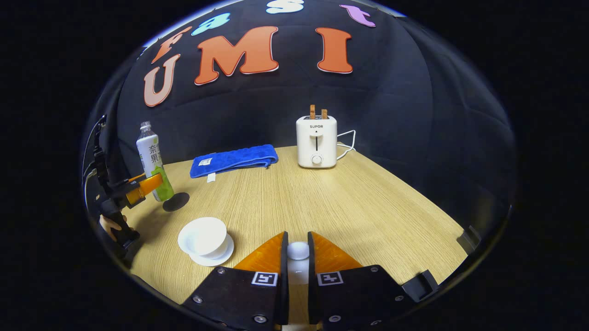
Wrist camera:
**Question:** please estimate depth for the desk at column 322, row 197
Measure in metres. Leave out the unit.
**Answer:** 0.324

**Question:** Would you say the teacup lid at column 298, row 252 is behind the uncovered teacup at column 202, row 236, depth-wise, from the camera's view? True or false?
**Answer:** False.

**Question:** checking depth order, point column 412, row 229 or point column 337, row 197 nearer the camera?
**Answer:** point column 412, row 229

